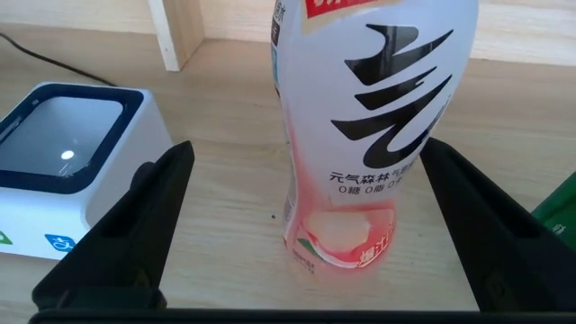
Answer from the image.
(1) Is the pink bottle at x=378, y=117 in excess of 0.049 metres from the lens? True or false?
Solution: true
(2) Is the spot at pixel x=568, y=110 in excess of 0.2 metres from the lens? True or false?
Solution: true
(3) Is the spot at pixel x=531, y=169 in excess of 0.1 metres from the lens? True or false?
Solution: true
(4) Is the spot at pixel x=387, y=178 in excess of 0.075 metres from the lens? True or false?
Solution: true
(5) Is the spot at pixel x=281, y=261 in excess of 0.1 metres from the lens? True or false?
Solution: true
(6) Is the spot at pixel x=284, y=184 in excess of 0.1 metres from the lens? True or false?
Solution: true
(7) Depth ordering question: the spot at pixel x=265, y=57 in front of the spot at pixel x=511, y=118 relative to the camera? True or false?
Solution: false
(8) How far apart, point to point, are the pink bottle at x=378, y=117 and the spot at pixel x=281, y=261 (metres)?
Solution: about 0.128 metres
